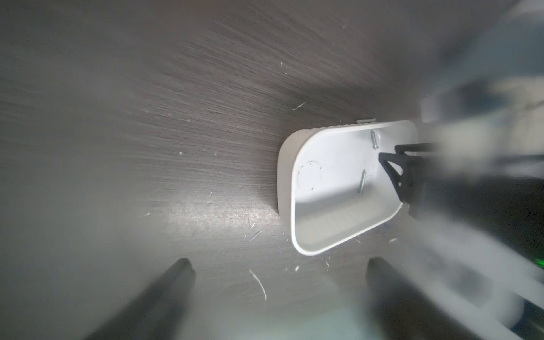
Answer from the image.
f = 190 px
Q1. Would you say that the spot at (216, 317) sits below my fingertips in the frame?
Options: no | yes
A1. yes

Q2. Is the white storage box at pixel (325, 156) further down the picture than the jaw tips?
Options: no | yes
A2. no

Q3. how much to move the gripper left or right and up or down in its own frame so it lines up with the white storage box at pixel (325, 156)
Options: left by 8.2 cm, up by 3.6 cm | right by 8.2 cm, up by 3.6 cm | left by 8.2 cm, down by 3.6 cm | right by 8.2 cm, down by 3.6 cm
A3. right by 8.2 cm, down by 3.6 cm

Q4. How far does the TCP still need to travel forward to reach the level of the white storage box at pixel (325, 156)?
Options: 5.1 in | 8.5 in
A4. 8.5 in

